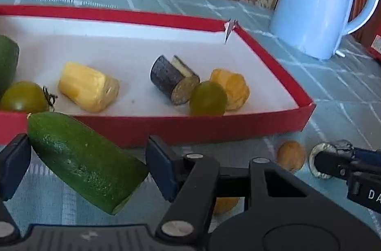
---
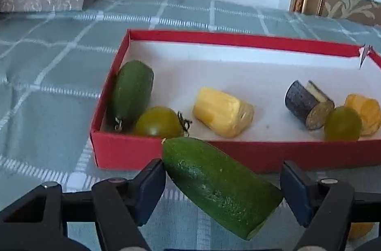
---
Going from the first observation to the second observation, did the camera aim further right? No.
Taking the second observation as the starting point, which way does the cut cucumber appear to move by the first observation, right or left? Left.
